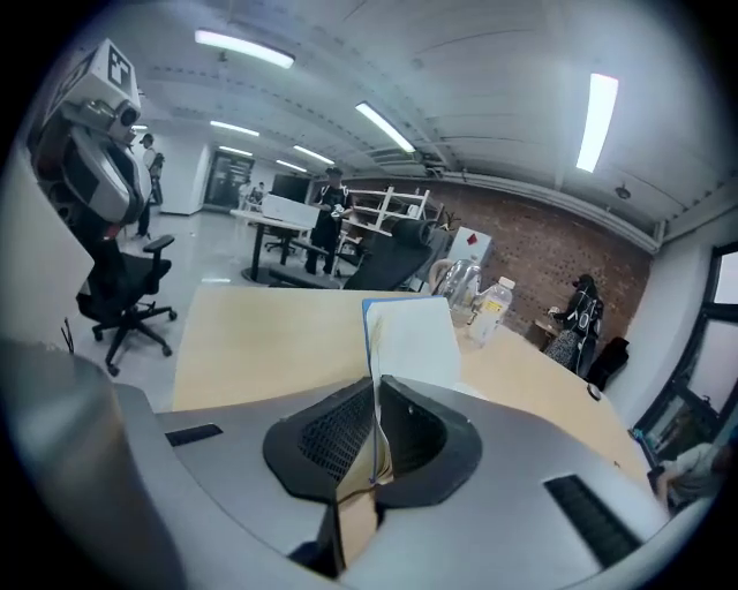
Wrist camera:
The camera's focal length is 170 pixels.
excess range of the spot at pixel (233, 189) relative to the spot at pixel (524, 327) (m) = 1.34
the spot at pixel (524, 334) z distance from camera (m) = 2.31
far object the bottle seen at (492, 308) vs the spot at pixel (466, 382) = bottle seen at (492, 308)
estimated depth of the spot at pixel (292, 195) (m) = 3.29
deeper object, the spot at pixel (390, 193) vs the spot at pixel (249, 332) = spot at pixel (390, 193)
